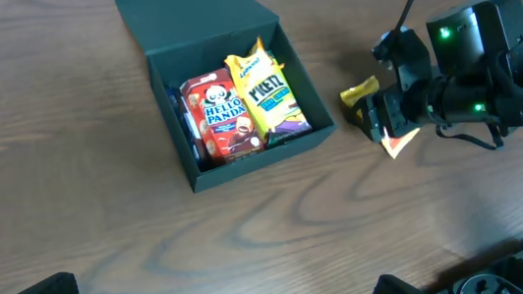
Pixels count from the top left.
Query: Which side edge of the frame is the lid farthest from: right or left?
Result: right
Query: In which direction, leftward or rightward from the camera, would a sideways sweep of the yellow packet near (262, 88) bring it into contact with the lid?
Result: leftward
